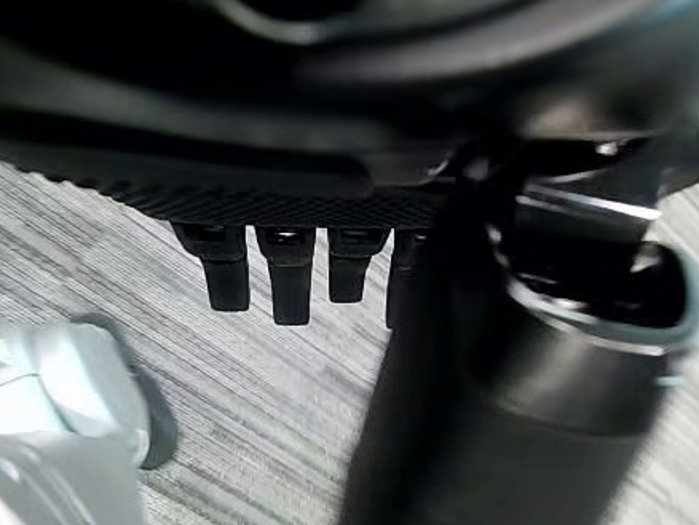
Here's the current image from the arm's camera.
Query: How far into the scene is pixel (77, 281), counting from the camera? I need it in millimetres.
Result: 553 millimetres
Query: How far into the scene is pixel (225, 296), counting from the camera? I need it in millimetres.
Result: 156 millimetres
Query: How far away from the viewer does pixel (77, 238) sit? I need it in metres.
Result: 0.562 metres
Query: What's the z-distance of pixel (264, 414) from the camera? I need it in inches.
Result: 23.1 inches
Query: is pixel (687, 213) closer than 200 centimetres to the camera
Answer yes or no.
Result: yes
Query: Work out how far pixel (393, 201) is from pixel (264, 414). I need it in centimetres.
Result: 55.6 centimetres
